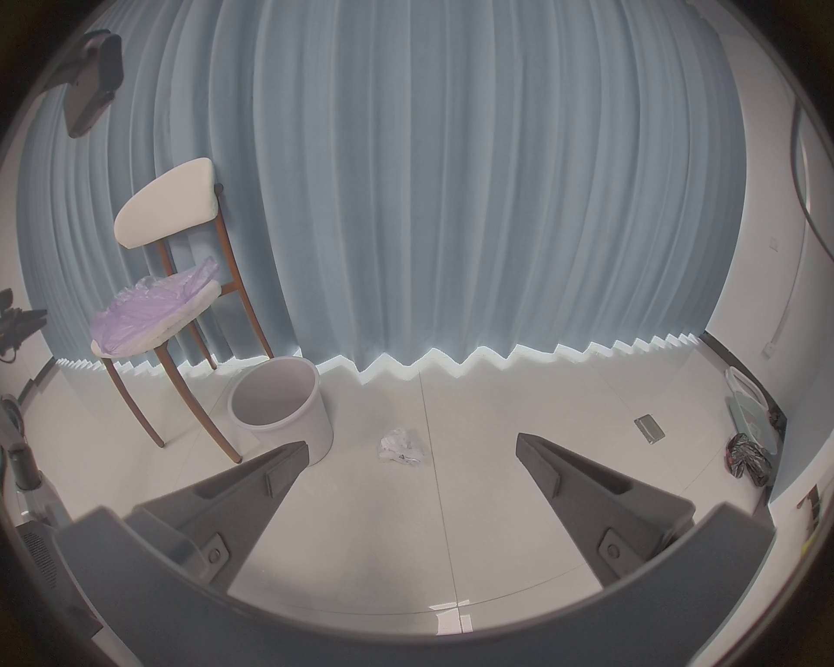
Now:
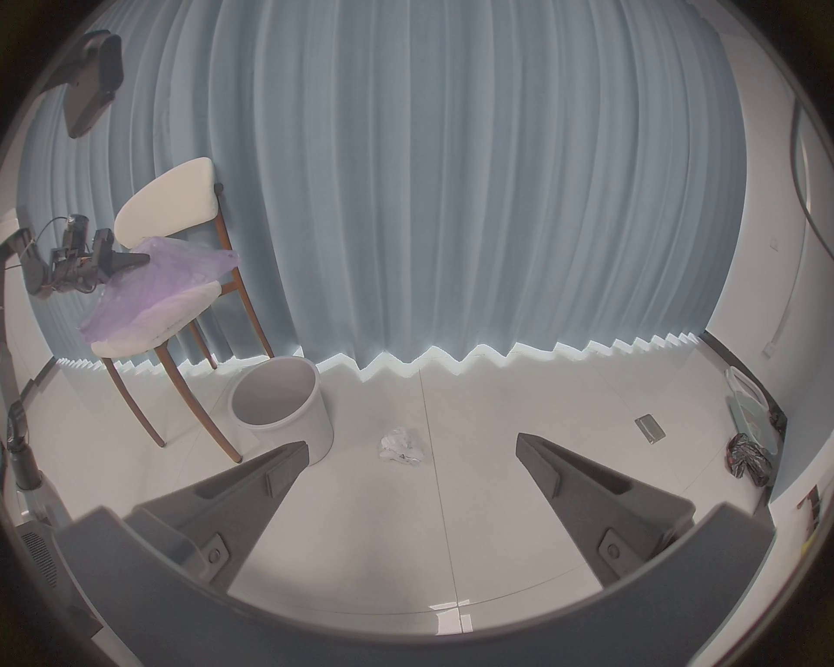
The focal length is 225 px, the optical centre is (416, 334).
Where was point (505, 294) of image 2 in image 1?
[505, 294]
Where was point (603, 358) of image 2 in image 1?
[603, 360]
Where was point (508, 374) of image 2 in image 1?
[508, 376]
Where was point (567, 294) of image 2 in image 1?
[567, 294]
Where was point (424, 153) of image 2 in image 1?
[424, 154]
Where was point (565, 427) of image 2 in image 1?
[565, 428]
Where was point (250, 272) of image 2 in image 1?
[250, 273]
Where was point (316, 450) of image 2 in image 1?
[316, 451]
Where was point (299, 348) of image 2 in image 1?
[298, 349]
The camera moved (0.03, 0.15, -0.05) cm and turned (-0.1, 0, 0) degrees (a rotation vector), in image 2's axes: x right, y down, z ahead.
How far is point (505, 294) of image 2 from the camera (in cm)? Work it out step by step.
Same point in image 1: (505, 294)
Lens distortion: small
Without the rotation = (505, 294) rotated by (0.1, 0, 0) degrees = (505, 294)
Shift in x = 505 - 505 = 0 px, too small to triangulate
Depth by eye ≈ 74.4 cm
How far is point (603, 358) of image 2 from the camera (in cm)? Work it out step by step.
Same point in image 1: (603, 360)
Lens distortion: too large to triangulate
Depth by eye ≈ 84.9 cm
